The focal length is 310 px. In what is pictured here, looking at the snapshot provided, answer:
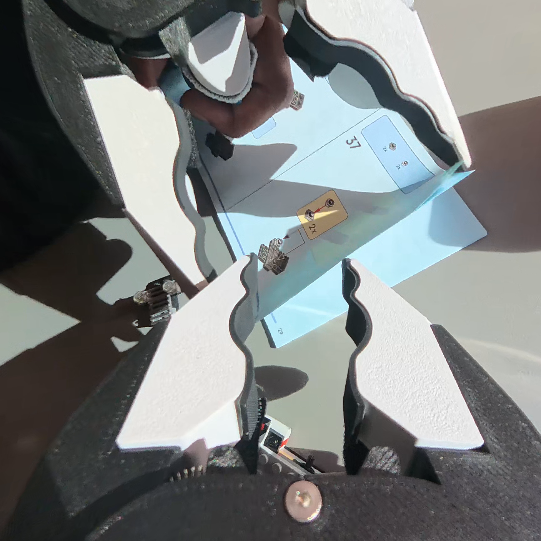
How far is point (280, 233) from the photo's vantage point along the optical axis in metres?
0.193

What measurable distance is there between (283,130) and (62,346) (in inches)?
8.94

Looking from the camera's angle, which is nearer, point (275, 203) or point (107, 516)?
point (107, 516)

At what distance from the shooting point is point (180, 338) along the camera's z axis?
9.0 cm

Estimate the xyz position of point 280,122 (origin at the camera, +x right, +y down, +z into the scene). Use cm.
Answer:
(0.9, -9.7, 21.2)

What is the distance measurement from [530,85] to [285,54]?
12.6 centimetres

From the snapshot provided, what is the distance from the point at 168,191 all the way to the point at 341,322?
105 mm

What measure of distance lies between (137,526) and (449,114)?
154mm

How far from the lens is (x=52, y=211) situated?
0.873 feet

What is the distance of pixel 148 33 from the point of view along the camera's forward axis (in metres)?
0.106

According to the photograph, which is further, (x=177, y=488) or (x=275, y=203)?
(x=275, y=203)

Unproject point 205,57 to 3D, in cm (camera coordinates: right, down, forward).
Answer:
(-2.3, -8.1, 12.7)

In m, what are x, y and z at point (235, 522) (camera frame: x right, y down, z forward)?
(-0.005, 0.039, 0.047)

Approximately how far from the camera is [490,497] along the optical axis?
0.160ft

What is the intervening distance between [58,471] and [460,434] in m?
0.079

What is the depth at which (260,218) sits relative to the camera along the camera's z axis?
0.202 metres

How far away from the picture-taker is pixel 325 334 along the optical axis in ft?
0.549

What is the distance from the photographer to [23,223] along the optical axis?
264mm

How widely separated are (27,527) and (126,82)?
11.8cm

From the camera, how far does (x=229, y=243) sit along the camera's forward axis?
0.209 m
